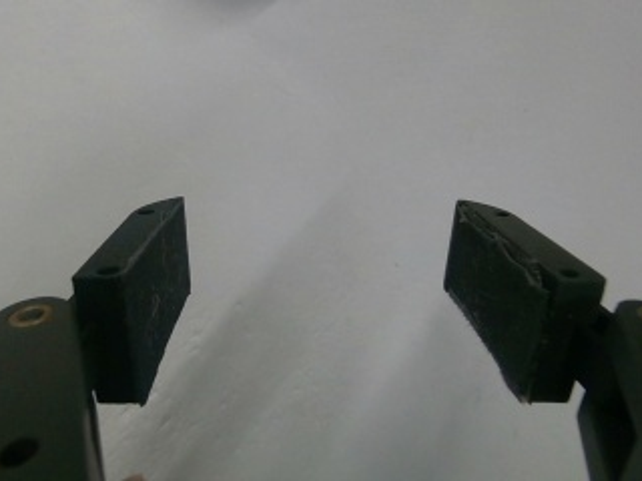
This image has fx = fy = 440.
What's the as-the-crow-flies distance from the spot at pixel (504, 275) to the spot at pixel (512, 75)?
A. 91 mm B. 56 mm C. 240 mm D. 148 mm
D
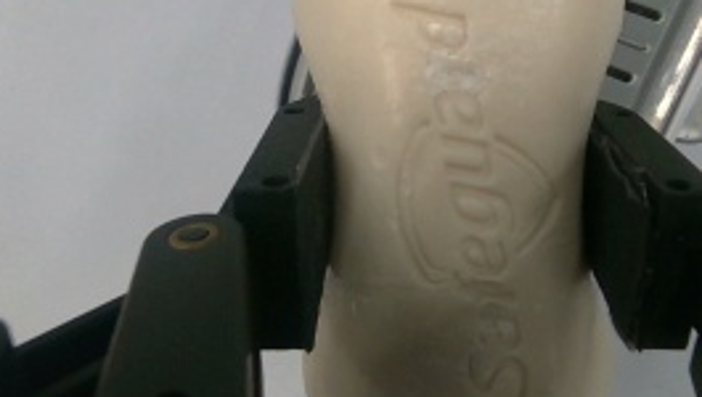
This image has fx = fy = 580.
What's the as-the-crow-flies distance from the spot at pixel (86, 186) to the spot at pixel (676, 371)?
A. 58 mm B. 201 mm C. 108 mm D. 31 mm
B
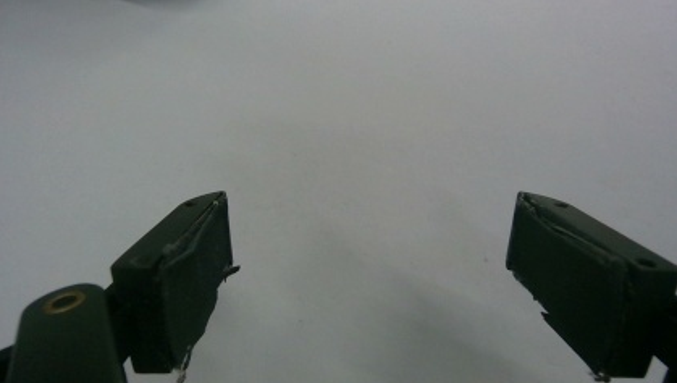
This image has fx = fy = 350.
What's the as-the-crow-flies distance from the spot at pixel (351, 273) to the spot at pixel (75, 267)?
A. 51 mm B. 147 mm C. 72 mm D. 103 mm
D
